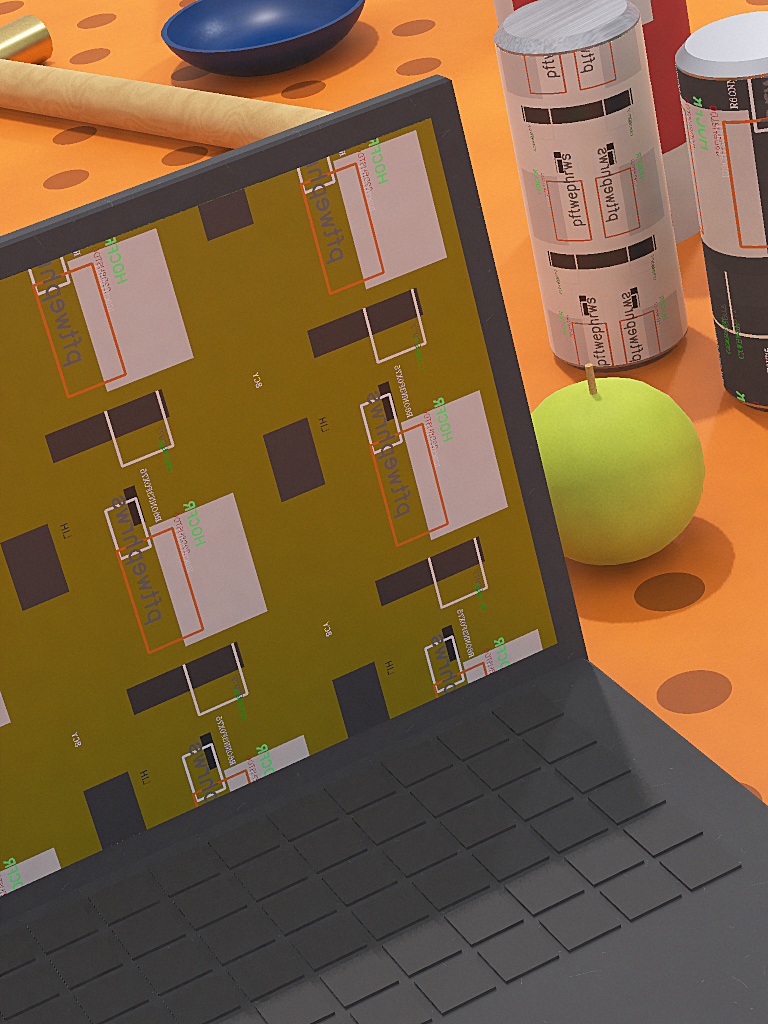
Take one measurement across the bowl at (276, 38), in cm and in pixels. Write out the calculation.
Real span ≈ 9.4 cm
Edges: (162, 38), (342, 38)
Apparent span = 342 - 162 = 180 px
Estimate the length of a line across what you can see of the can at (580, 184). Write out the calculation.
Real span ≈ 5.3 cm
Edges: (522, 194), (664, 172)
Apparent span = sqrt((664 - 522)^2 + (194 - 172)^2) = 144 px
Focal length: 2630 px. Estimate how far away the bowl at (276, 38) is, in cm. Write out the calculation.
Depth = focal length * real span / apparent span = 2630 * 9.4 / 180 = 137.3 cm
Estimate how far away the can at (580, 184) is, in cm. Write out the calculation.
Depth = focal length * real span / apparent span = 2630 * 5.3 / 144 = 96.8 cm
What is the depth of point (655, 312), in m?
0.98
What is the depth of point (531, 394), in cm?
98.9
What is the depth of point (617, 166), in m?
0.95
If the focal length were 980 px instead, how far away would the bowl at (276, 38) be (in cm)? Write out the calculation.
Depth = focal length * real span / apparent span = 980 * 9.4 / 180 = 51.2 cm
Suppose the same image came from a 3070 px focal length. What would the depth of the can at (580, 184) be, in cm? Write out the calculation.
Depth = focal length * real span / apparent span = 3070 * 5.3 / 144 = 113.0 cm
